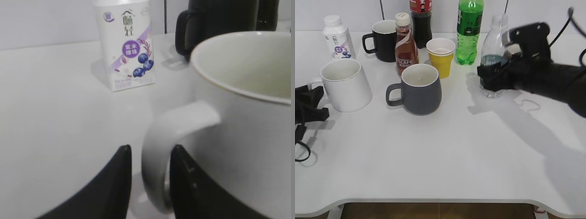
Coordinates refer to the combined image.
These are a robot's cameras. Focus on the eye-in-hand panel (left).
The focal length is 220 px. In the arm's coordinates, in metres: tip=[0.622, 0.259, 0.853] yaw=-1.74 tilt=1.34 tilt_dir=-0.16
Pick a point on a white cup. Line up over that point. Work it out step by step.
White cup: pixel (245, 114)
Going straight down, the gripper lands at: (151, 200)
Offset right in the picture: about 0.038 m
Offset up in the picture: about -0.014 m, after correcting for the viewing angle (in raw pixels, the point is above the landing spot)
Picture right, in the arm's axes = (cos(yaw), sin(yaw)) = (cos(-1.74), sin(-1.74)) = (-0.168, -0.986)
Picture up, in the arm's axes = (-sin(yaw), cos(yaw)) = (0.986, -0.168)
Move = offset right * picture right + offset up * picture up = 0.038 * (-0.168, -0.986) + (-0.014) * (0.986, -0.168) = (-0.020, -0.035) m
Goal = tip + move = (0.622, 0.259) + (-0.020, -0.035) = (0.602, 0.224) m
Distance to move = sqrt((-0.020)^2 + (-0.035)^2) = 0.040 m
Lined up before moving (within 0.02 m)? 0.040 >= 0.02, so no
